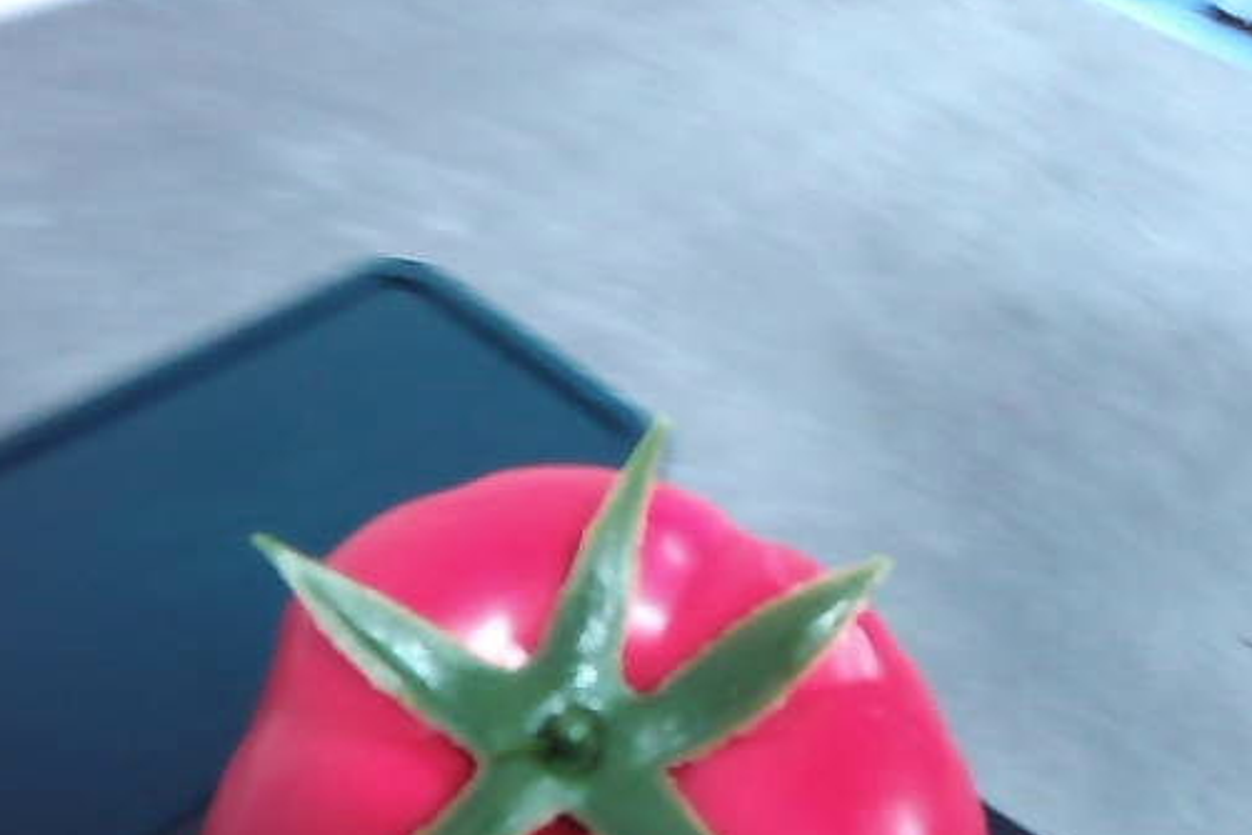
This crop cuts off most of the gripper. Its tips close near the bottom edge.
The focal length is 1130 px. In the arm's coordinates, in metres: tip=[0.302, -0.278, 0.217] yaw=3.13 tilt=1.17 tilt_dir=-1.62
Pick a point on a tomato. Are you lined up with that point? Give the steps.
Tomato: at (591, 826)
Where the gripper would land if lowered straight down: (605, 824)
Error right in the image ≈ -0.004 m
Error up in the image ≈ -0.015 m
Image right, in the arm's axes = (cos(yaw), sin(yaw)) = (cos(3.13), sin(3.13)) = (-1.000, 0.012)
Image up, in the arm's axes = (-sin(yaw), cos(yaw)) = (-0.012, -1.000)
Move = error right · image right + error up · image up = -0.004 · (-1.000, 0.012) + (-0.015) · (-0.012, -1.000) = (0.004, 0.015) m
Target = tip + move = (0.302, -0.278) + (0.004, 0.015) = (0.306, -0.263) m
Length of the move = √(0.004² + 0.015²) = 0.016 m
Lined up (within 0.02 m)? 0.016 < 0.02, so yes
